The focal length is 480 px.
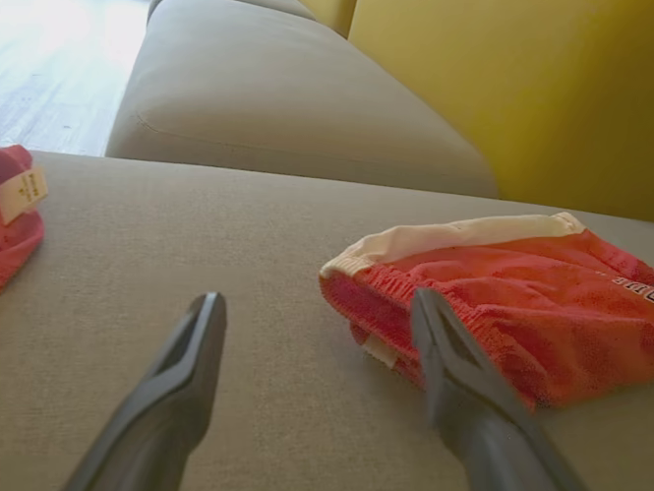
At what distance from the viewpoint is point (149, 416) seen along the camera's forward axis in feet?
0.236

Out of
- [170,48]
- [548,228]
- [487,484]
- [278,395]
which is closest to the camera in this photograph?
[487,484]

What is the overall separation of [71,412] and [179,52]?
77.8cm

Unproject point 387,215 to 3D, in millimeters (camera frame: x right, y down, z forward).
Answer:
(52, -25, 413)

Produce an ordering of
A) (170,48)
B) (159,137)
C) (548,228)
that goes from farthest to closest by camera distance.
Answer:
(170,48) > (159,137) > (548,228)

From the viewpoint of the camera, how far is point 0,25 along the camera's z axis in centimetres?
198.7

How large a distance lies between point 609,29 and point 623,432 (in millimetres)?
612

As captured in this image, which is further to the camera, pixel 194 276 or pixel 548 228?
pixel 548 228

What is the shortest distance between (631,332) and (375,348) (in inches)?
5.65

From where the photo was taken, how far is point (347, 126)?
69.9 centimetres

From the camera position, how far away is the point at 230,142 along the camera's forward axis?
61.8 centimetres

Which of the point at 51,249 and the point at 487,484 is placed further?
the point at 51,249

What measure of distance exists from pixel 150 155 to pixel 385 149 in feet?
1.049

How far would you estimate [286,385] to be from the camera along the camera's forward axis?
0.231m

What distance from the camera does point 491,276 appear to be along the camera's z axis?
11.01 inches

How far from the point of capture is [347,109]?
2.450 feet

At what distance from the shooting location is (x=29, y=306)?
0.774 ft

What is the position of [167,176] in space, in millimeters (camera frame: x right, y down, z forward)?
(-129, -56, 389)

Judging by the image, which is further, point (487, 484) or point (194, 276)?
point (194, 276)

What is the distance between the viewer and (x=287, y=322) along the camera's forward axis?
267 millimetres

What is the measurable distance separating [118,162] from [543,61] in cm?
66.6

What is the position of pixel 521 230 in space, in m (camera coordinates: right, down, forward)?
(0.136, -0.010, 0.338)

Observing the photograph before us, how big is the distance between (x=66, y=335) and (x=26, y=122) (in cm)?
133.9
